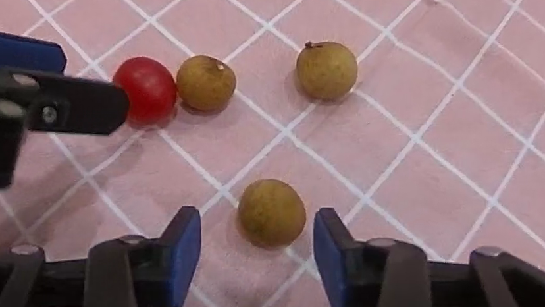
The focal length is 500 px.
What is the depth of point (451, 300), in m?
0.089
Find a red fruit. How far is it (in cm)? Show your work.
Location: (147, 82)
Edges: (135, 57), (159, 123)
Size in pixels = sqrt((159 - 135)^2 + (123 - 57)^2) = 70 px
Actual size: about 3.1 cm
Distance from the camera = focal length * actual size / size in pixels = 500 * 3.1 / 70 = 22.1 cm
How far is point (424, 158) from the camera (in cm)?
21.2
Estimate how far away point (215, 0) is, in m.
0.255
